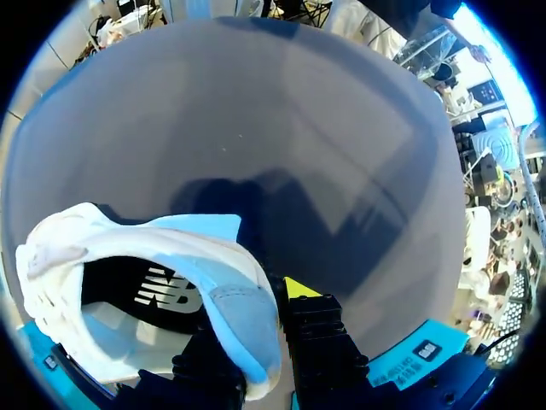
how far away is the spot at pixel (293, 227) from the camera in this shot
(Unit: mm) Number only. 179
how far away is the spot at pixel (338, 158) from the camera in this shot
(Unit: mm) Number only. 195
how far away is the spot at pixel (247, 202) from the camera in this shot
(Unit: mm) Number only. 171
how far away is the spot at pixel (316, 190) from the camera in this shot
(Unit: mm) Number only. 187
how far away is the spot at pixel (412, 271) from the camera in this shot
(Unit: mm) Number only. 222
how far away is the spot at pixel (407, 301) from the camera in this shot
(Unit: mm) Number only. 220
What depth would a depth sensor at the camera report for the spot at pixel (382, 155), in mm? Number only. 212
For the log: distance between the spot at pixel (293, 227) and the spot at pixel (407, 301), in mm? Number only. 266
